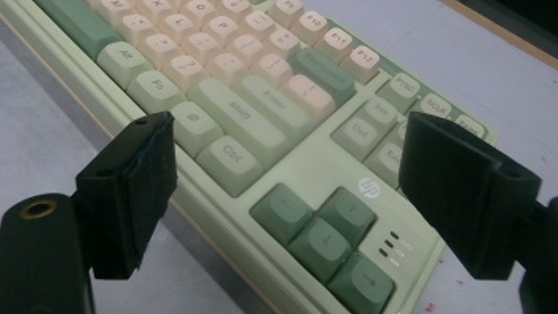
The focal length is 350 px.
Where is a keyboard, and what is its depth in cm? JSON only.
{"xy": [163, 29], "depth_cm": 18.3}
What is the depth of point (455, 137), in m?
0.079
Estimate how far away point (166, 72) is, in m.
0.163
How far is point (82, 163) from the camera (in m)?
0.150
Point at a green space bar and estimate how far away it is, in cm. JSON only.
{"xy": [62, 5], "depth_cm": 17.1}
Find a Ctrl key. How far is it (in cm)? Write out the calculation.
Pixel: (225, 160)
Endpoints: (210, 145), (250, 184)
Size in the image = √((250 − 210)² + (184 − 145)²) = 56 px
Actual size ≈ 2.2 cm
Distance from the camera = focal length × actual size / size in the image = 350 × 2.2 / 56 = 13.8 cm
